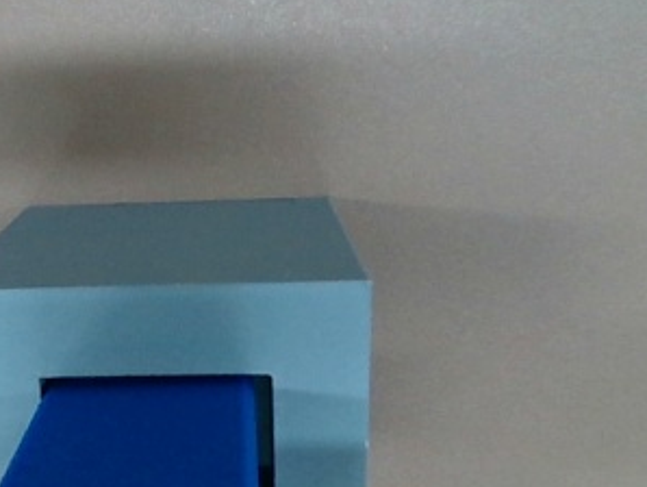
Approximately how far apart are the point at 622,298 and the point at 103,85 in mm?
167

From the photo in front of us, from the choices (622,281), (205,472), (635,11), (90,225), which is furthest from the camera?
(622,281)

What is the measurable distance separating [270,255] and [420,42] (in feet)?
0.28

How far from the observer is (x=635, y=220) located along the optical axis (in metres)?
0.26

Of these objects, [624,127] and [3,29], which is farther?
[624,127]

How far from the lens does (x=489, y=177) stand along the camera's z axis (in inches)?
9.93

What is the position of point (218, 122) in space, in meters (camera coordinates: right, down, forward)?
(-0.031, -0.035, 0.239)

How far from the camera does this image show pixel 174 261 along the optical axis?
0.610ft

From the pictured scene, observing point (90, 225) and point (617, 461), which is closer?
point (90, 225)

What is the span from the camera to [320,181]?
247mm

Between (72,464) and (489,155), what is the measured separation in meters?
0.15

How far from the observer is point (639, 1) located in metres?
0.24

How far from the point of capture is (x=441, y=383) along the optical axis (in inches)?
10.54

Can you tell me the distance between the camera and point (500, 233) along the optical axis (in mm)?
257

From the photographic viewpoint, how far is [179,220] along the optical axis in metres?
0.22

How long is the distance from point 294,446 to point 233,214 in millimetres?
72

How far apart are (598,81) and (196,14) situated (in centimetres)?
11.4

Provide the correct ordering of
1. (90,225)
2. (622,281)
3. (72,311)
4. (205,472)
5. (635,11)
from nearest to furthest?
(205,472)
(72,311)
(90,225)
(635,11)
(622,281)

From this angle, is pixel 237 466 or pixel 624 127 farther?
pixel 624 127

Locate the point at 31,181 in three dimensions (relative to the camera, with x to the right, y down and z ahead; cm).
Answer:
(-8.6, -1.8, 23.8)

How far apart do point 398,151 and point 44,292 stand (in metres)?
0.12

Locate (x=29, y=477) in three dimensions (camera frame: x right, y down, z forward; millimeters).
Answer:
(-51, 40, 138)

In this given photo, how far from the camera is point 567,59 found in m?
0.25
